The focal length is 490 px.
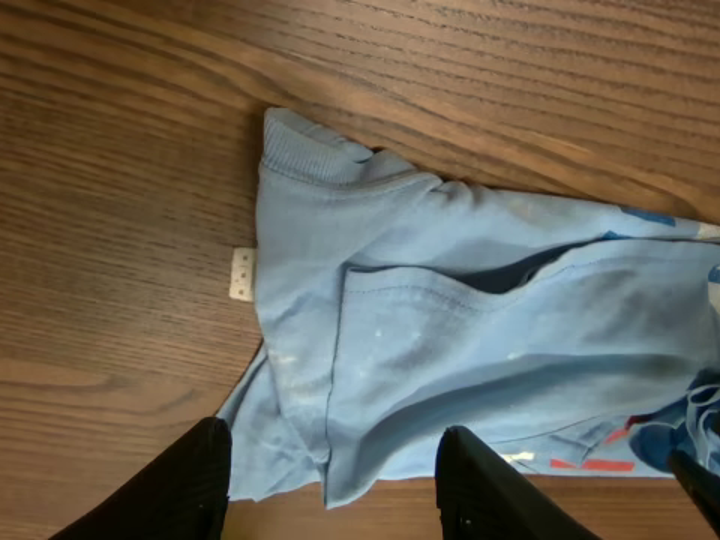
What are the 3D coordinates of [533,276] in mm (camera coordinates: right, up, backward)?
(77, -3, -219)

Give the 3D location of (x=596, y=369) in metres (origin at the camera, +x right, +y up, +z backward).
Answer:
(0.118, -0.050, -0.248)

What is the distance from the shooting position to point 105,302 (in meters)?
0.209

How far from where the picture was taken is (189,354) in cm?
22.9

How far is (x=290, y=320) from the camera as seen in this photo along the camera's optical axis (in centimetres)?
21.6

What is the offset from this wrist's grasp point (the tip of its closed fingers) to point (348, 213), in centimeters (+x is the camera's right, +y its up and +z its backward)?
(0.1, 5.8, -11.2)

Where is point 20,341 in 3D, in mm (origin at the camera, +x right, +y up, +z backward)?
(-154, -32, -212)

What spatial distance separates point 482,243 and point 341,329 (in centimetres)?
7.5

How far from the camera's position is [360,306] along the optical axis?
0.218 m

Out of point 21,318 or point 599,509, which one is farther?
point 599,509

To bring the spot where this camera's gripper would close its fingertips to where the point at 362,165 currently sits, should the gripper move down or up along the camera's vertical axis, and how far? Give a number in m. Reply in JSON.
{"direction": "up", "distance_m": 0.076}

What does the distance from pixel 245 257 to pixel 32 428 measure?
0.147 m

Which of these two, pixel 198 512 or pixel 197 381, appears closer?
pixel 198 512

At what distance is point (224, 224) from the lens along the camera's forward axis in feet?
0.658

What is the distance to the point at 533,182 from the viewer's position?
8.42 inches

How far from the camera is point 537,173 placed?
212 millimetres

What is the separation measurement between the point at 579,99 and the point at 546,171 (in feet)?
0.100

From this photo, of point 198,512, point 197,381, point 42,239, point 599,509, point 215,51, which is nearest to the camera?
point 198,512

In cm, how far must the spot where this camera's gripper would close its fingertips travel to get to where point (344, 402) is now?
15.4

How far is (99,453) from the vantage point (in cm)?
25.1

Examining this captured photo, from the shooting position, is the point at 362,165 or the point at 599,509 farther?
the point at 599,509

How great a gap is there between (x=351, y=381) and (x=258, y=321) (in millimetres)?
54

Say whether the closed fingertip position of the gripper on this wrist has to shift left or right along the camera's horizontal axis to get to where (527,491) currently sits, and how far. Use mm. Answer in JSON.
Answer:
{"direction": "right", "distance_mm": 28}

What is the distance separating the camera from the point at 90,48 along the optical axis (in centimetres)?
16.2

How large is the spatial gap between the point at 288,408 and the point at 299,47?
0.163 m

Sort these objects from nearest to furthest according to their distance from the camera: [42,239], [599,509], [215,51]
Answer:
[215,51]
[42,239]
[599,509]

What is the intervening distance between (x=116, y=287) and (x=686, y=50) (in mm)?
253
